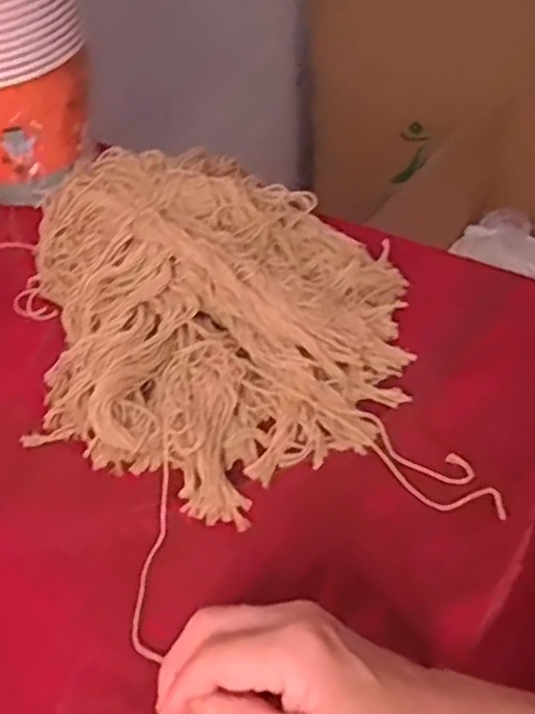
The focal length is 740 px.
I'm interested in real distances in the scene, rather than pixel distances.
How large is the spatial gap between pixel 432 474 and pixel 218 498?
0.447ft

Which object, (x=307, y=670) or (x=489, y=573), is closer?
(x=307, y=670)

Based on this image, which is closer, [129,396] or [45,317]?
[129,396]

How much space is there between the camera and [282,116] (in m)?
1.900

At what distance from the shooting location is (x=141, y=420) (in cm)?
49.3

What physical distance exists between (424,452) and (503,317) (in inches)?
8.95

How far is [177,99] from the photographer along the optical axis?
2.028 metres

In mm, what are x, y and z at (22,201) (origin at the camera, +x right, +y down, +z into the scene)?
(-243, -154, 707)

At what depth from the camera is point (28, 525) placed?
1.522ft

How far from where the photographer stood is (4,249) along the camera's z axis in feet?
2.157

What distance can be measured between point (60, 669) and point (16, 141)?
454 millimetres

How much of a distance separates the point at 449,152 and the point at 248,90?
0.579 m

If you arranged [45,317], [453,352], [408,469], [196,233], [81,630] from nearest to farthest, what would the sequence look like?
[81,630] < [408,469] < [196,233] < [45,317] < [453,352]

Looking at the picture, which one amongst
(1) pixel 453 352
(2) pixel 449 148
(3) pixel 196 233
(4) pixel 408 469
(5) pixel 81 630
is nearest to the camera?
(5) pixel 81 630

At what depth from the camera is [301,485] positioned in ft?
1.544

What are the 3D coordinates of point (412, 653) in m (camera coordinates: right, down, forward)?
(0.077, 0.159, 0.416)

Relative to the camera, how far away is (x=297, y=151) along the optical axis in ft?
6.560

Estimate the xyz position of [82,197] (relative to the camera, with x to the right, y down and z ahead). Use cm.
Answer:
(-15.1, -12.9, 58.3)

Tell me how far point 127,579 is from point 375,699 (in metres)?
0.170

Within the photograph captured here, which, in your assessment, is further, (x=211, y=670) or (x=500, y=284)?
(x=500, y=284)

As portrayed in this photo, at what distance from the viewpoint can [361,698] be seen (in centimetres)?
32.5

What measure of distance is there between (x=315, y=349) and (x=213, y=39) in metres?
1.483

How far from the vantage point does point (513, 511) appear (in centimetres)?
46.1
